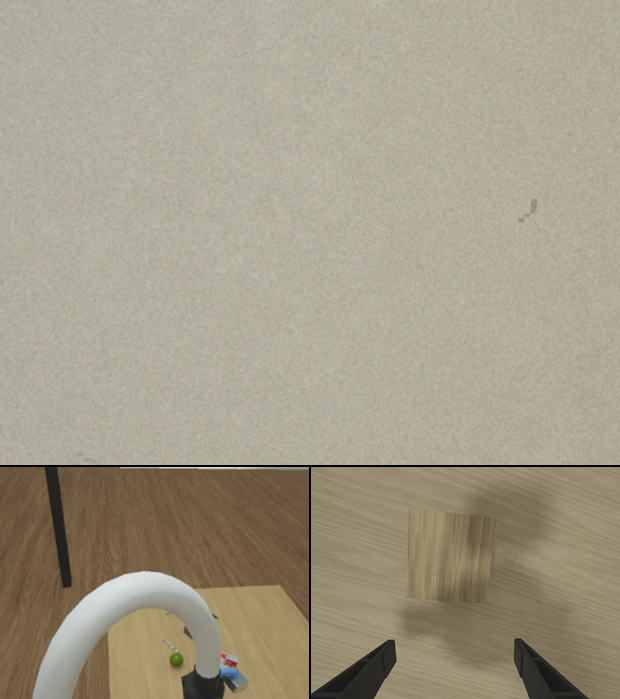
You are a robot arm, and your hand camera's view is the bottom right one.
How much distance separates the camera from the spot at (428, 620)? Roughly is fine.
156 mm

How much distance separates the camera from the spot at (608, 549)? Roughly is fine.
149 mm

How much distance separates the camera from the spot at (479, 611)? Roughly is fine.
155 mm

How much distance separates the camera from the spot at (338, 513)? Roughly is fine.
138 mm

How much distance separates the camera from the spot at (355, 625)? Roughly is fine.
155 mm

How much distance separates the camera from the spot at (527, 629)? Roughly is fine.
160 mm

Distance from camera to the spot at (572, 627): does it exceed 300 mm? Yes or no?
No

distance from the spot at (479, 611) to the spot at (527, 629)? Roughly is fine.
44 mm

